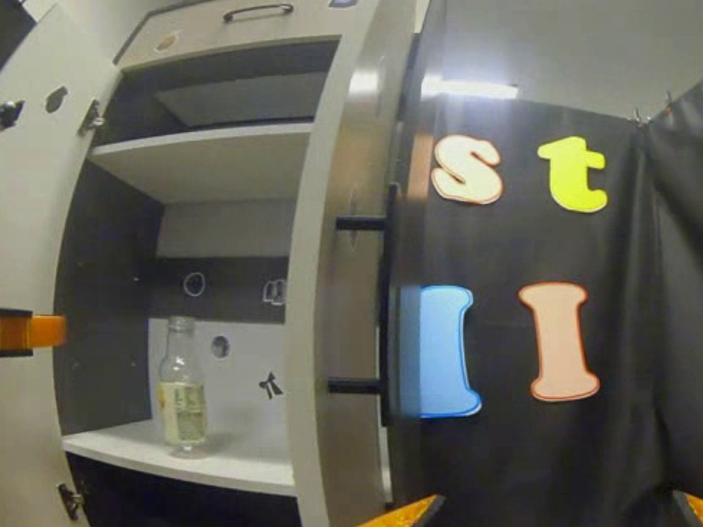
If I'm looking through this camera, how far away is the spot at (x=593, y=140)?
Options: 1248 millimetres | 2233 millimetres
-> 1248 millimetres
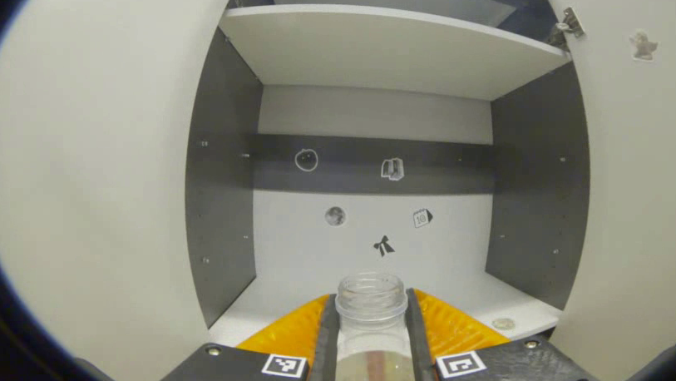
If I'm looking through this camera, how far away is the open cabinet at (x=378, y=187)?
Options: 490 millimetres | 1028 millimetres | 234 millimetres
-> 490 millimetres
